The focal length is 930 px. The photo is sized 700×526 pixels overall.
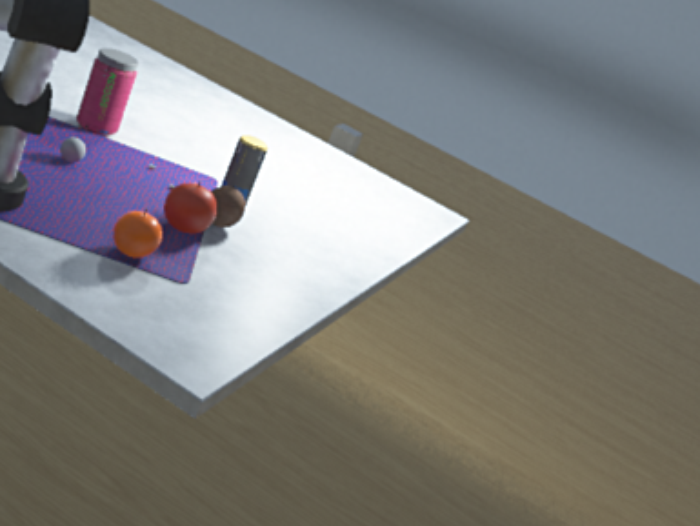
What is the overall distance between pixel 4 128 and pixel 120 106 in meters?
0.425

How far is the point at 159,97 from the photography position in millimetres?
1937

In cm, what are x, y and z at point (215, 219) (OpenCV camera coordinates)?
(-21.0, -6.8, 144.6)

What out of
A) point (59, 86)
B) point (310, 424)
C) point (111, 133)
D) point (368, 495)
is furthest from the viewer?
point (310, 424)

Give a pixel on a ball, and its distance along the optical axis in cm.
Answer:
(228, 206), 143.8 cm

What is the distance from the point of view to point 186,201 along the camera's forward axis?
136.5cm

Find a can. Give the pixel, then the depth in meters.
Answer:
(246, 164), 1.487 meters

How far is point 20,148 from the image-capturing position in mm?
1227

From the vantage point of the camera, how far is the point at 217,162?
1733mm

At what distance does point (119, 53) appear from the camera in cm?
160.0

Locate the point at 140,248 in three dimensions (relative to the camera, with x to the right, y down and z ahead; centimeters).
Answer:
(-28.2, -1.9, 124.8)

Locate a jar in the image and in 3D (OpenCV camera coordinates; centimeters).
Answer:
(108,91), at (-41.8, -29.4, 157.7)

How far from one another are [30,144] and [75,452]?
0.937 meters

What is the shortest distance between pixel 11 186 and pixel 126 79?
41.0cm

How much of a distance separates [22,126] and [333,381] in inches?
71.84

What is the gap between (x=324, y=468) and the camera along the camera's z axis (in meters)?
2.492

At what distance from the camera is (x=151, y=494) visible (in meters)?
2.139

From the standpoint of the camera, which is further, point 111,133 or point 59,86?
point 59,86

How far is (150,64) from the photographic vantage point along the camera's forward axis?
6.961 feet

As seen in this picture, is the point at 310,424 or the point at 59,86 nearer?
the point at 59,86
